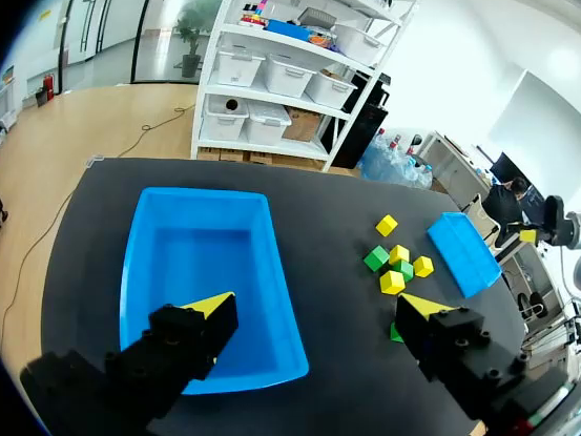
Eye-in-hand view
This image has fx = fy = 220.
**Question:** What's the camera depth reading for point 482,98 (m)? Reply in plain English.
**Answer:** I'd estimate 1.88 metres.

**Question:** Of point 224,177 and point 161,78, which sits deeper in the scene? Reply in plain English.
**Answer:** It's point 161,78.

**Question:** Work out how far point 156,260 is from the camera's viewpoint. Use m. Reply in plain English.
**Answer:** Close to 0.25 metres.

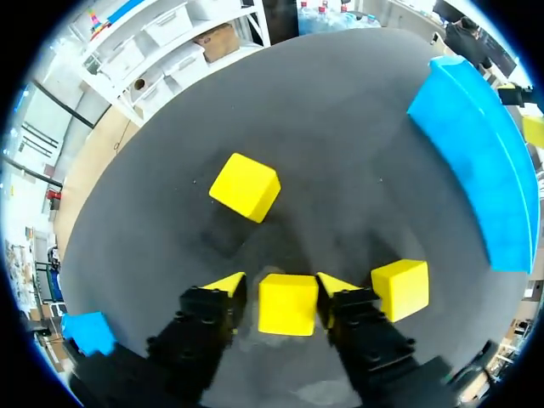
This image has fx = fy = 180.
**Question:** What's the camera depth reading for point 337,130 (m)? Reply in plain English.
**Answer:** I'd estimate 0.13 metres.

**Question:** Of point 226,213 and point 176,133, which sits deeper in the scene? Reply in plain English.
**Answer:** It's point 176,133.

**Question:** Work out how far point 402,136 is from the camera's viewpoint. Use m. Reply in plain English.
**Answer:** Close to 0.13 metres.

